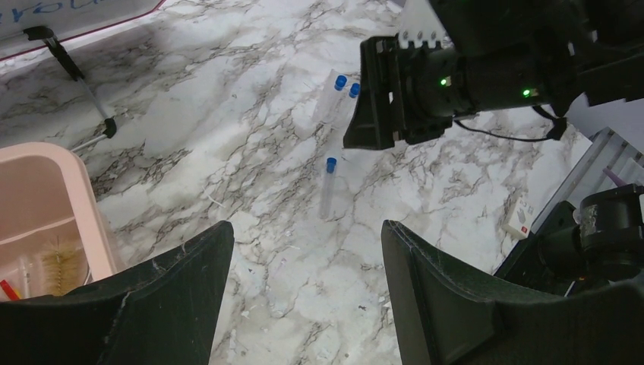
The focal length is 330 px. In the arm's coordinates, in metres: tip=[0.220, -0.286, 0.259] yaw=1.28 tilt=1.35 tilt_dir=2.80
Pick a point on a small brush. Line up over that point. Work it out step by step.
Small brush: pixel (57, 262)
Spot straight below the gripper: (271, 303)
Error right in the image ≈ -0.220 m
Error up in the image ≈ 0.033 m
Image right, in the arm's axes = (cos(yaw), sin(yaw)) = (cos(1.28), sin(1.28)) = (0.287, 0.958)
Image up, in the arm's axes = (-sin(yaw), cos(yaw)) = (-0.958, 0.287)
Move = error right × image right + error up × image up = -0.220 × (0.287, 0.958) + 0.033 × (-0.958, 0.287) = (-0.095, -0.201) m
Goal = tip + move = (0.220, -0.286) + (-0.095, -0.201) = (0.125, -0.487) m
Distance to move = √((-0.095)² + (-0.201)²) = 0.222 m
Lined up before the move (within 0.02 m)? 0.222 ≥ 0.02, so no
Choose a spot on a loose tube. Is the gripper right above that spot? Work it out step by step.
Loose tube: pixel (328, 186)
Spot straight below the gripper: (271, 303)
Error right in the image ≈ 0.065 m
Error up in the image ≈ 0.147 m
Image right, in the arm's axes = (cos(yaw), sin(yaw)) = (cos(1.28), sin(1.28)) = (0.287, 0.958)
Image up, in the arm's axes = (-sin(yaw), cos(yaw)) = (-0.958, 0.287)
Move = error right × image right + error up × image up = 0.065 × (0.287, 0.958) + 0.147 × (-0.958, 0.287) = (-0.122, 0.104) m
Goal = tip + move = (0.220, -0.286) + (-0.122, 0.104) = (0.098, -0.182) m
Distance to move = √((-0.122)² + 0.104²) = 0.160 m
Lined up (within 0.02 m)? 0.160 ≥ 0.02, so no
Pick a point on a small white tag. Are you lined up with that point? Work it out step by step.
Small white tag: pixel (520, 219)
Spot straight below the gripper: (271, 303)
Error right in the image ≈ 0.338 m
Error up in the image ≈ 0.114 m
Image right, in the arm's axes = (cos(yaw), sin(yaw)) = (cos(1.28), sin(1.28)) = (0.287, 0.958)
Image up, in the arm's axes = (-sin(yaw), cos(yaw)) = (-0.958, 0.287)
Move = error right × image right + error up × image up = 0.338 × (0.287, 0.958) + 0.114 × (-0.958, 0.287) = (-0.012, 0.357) m
Goal = tip + move = (0.220, -0.286) + (-0.012, 0.357) = (0.208, 0.071) m
Distance to move = √((-0.012)² + 0.357²) = 0.357 m
Lined up (within 0.02 m)? 0.357 ≥ 0.02, so no
